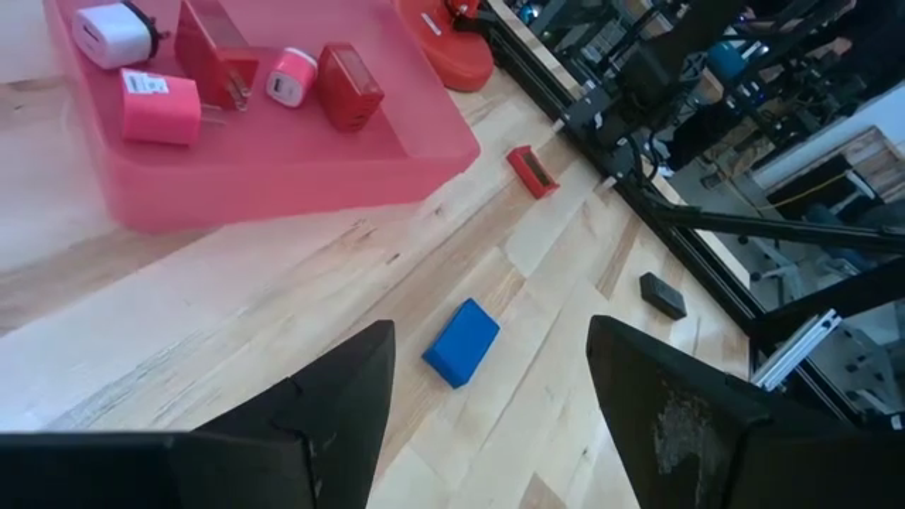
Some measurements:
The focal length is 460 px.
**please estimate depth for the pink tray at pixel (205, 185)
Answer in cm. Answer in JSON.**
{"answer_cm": 23.6}

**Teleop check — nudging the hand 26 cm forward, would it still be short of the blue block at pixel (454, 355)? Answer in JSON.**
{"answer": false}

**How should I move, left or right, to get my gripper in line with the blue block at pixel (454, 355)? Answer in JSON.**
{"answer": "left"}

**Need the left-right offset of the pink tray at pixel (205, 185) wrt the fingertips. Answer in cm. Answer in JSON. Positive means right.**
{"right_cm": -14.0}

